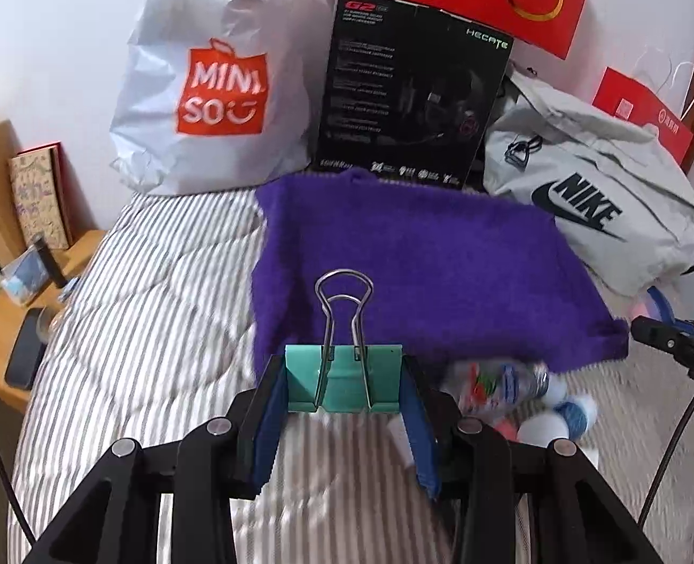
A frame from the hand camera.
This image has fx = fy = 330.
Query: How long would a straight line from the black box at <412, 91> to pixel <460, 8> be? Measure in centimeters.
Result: About 12.0 centimeters, straight-line.
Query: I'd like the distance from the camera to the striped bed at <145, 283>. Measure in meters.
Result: 0.249 meters.
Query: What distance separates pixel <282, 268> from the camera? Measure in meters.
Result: Estimated at 0.239 meters.
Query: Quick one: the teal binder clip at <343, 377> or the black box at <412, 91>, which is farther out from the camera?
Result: The black box is deeper.
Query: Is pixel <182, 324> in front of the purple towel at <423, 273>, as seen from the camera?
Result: Yes
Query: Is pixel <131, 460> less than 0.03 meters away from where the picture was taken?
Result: No
